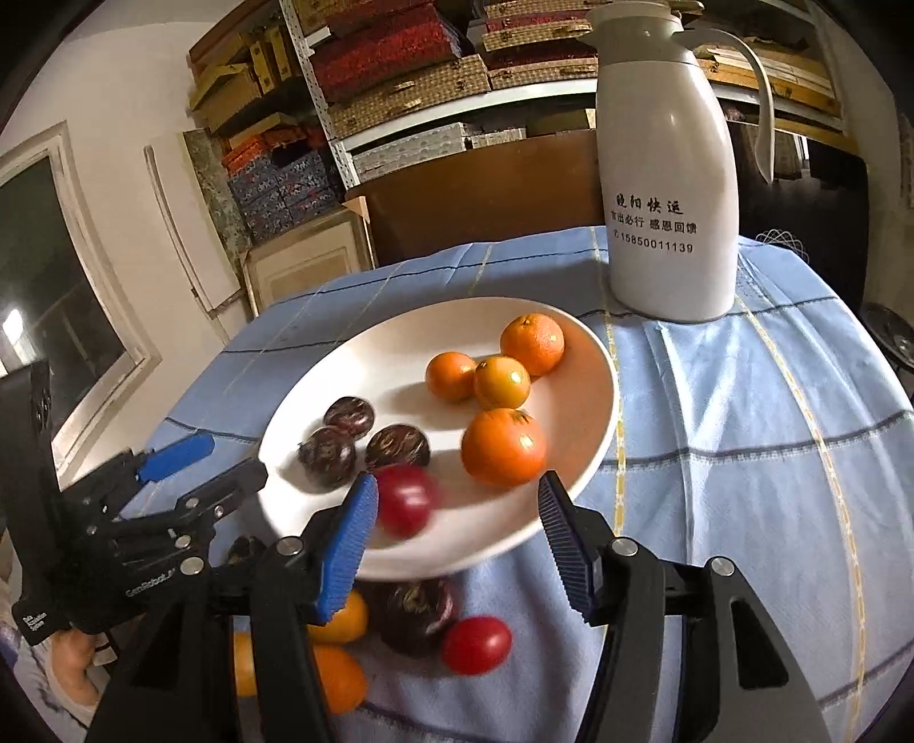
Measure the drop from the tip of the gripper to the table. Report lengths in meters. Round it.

about 0.07m

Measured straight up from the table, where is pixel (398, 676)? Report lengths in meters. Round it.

about 0.00m

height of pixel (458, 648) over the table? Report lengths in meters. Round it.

about 0.02m

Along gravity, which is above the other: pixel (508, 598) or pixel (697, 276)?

pixel (697, 276)

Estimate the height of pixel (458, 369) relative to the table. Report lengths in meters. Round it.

about 0.03m

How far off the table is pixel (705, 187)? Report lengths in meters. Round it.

about 0.12m

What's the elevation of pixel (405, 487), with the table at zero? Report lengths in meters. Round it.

about 0.04m

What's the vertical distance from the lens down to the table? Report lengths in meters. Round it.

about 0.18m

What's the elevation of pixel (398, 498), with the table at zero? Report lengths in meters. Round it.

about 0.04m

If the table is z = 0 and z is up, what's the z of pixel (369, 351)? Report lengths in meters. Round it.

about 0.02m

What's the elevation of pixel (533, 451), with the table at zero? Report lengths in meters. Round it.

about 0.04m

